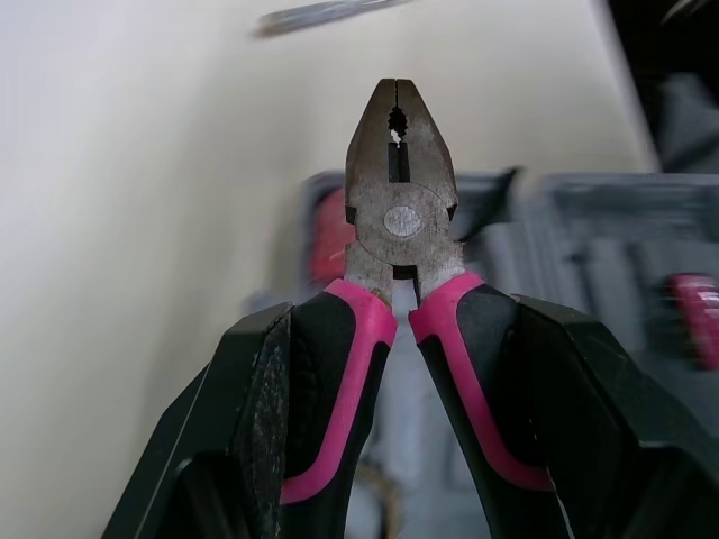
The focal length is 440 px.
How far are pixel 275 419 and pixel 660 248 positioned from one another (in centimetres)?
23.8

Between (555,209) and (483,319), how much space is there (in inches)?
7.29

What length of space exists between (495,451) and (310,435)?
3.1cm

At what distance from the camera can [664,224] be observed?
24.5 cm

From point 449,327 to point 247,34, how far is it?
1.155 feet

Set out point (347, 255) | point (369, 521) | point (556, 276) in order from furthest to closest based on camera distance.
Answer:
point (556, 276)
point (369, 521)
point (347, 255)

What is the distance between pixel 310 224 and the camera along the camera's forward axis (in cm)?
23.2

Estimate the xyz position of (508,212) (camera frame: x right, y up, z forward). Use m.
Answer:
(0.078, 0.031, 0.239)

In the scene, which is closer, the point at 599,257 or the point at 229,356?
the point at 229,356

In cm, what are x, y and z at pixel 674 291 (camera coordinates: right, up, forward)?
(15.3, -1.1, 21.7)

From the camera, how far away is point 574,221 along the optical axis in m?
0.243

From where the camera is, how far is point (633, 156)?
278 millimetres

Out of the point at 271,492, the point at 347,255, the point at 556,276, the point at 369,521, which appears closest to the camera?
the point at 271,492

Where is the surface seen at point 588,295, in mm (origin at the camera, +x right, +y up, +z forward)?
(111, -13, 219)

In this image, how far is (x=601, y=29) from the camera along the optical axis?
341 millimetres

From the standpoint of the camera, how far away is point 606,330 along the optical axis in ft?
0.227

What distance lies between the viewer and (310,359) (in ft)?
0.274

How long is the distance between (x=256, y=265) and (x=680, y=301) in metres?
0.216

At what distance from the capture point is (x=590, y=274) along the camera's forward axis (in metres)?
0.224

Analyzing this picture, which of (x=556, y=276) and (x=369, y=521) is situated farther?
(x=556, y=276)

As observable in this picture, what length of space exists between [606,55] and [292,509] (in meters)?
0.376

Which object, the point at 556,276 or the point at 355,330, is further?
the point at 556,276

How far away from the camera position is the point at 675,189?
24.5cm
